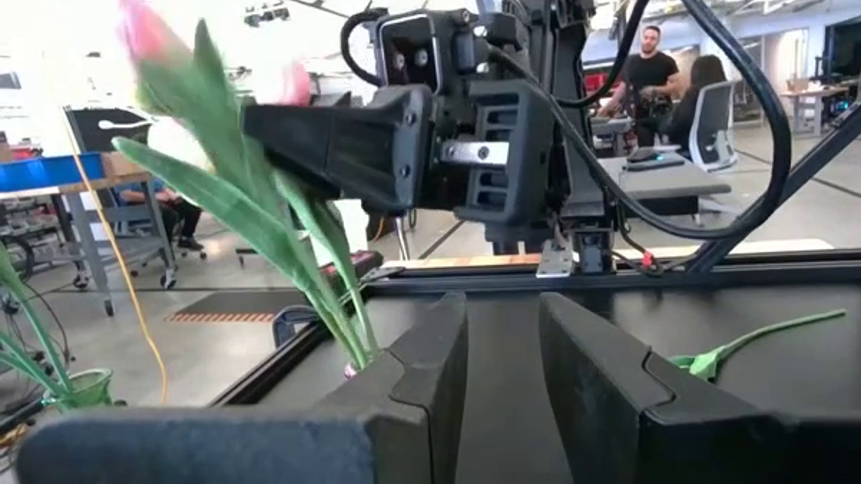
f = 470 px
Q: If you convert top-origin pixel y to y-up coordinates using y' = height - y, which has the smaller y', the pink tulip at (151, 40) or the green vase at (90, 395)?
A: The green vase
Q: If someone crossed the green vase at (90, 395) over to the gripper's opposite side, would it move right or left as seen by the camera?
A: Right
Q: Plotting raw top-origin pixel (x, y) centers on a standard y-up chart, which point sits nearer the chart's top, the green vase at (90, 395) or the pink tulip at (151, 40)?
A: The green vase
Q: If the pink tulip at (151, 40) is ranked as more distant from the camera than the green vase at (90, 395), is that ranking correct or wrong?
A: Wrong
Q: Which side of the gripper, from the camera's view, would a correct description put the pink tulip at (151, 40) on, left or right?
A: Left
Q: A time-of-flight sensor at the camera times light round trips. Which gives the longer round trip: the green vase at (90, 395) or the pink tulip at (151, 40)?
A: The green vase
